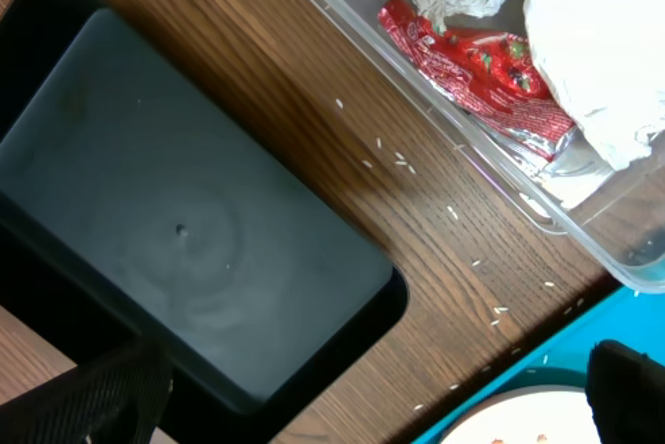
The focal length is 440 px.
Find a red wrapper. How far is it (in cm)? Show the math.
Pixel: (474, 64)
Edges: (388, 2), (573, 128)
Apparent size = sqrt((573 - 388)^2 + (128 - 2)^2) = 224 px
Physical size: about 11.9 cm
Distance = focal length * physical size / apparent size = 440 * 11.9 / 224 = 23.4 cm
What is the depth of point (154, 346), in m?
0.090
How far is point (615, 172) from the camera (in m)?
0.269
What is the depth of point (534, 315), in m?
0.296
